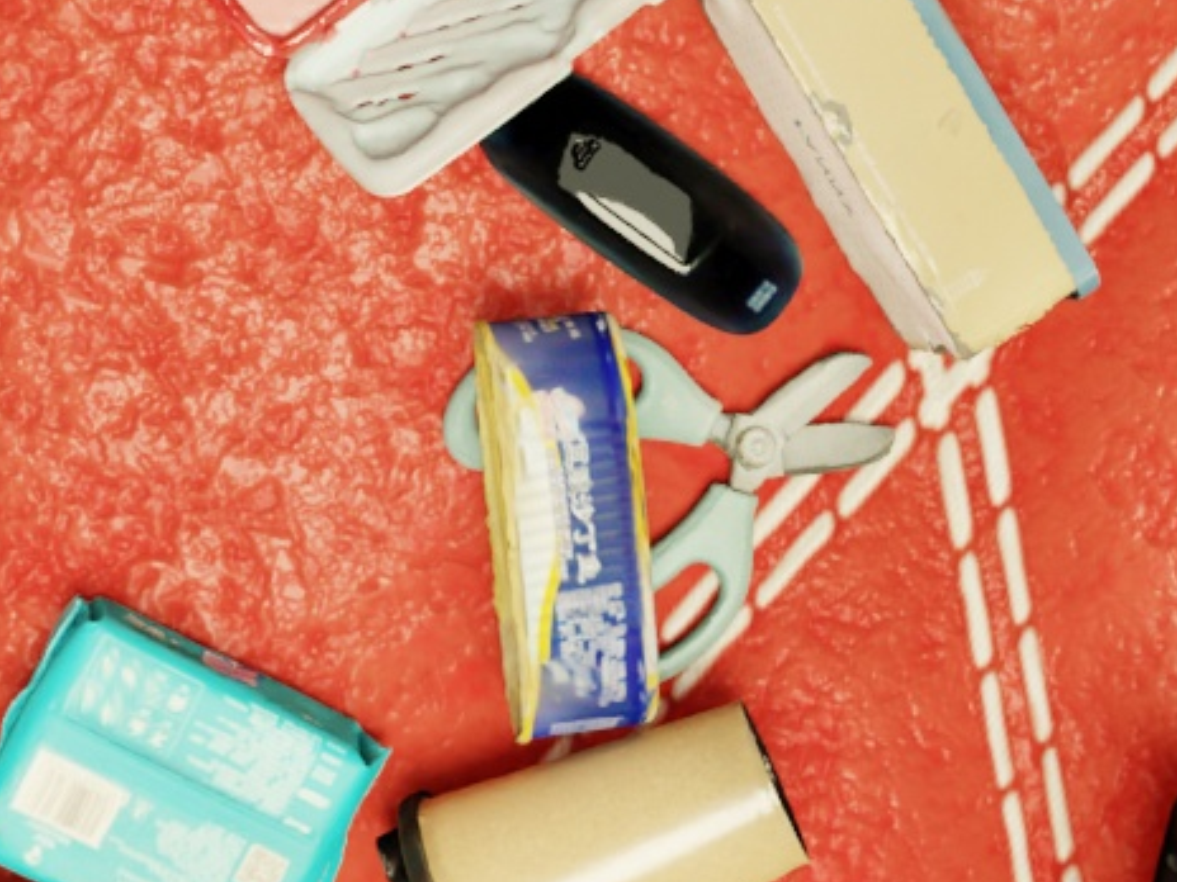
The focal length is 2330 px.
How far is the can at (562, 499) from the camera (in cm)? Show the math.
Endpoints: (542, 316), (592, 731)
True size: about 14.6 cm
Apparent size = sqrt((592 - 542)^2 + (731 - 316)^2) = 418 px
Distance from the camera = focal length * true size / apparent size = 2330 * 14.6 / 418 = 81.4 cm
